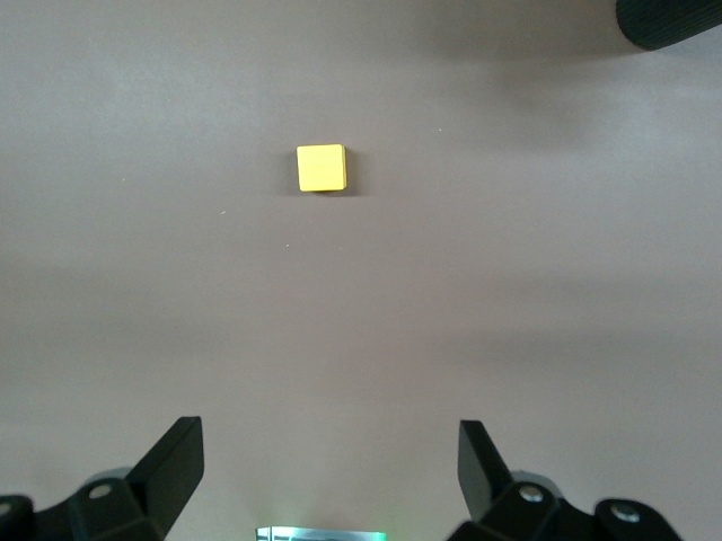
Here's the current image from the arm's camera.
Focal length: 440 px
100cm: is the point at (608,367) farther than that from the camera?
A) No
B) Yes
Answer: A) No
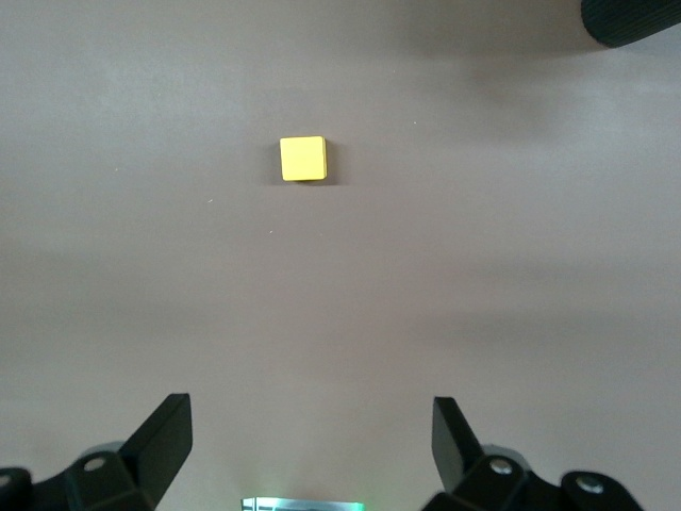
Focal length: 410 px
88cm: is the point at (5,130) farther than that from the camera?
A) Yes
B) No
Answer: B) No
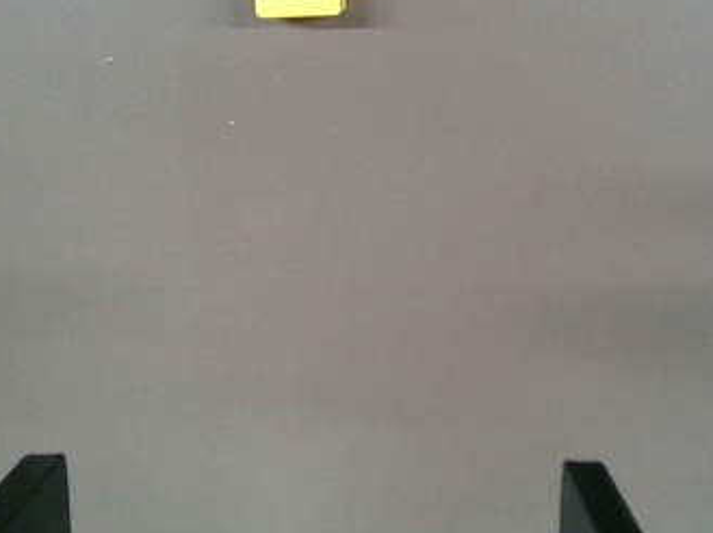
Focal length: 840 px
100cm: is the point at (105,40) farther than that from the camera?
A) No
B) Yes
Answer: A) No
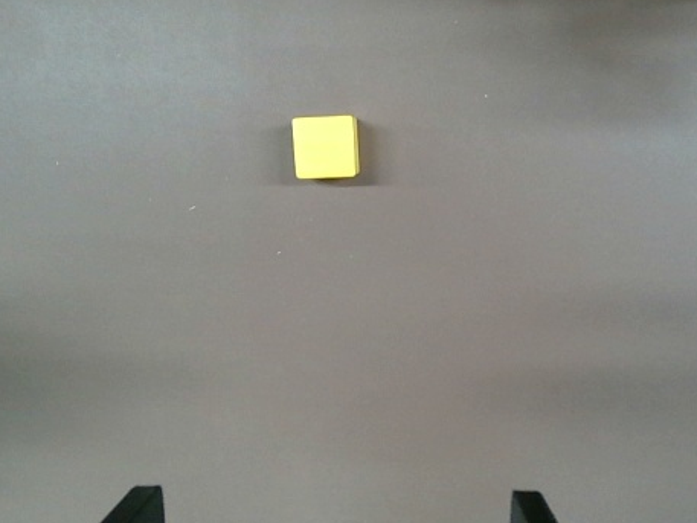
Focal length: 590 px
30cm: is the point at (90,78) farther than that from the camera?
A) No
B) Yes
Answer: B) Yes
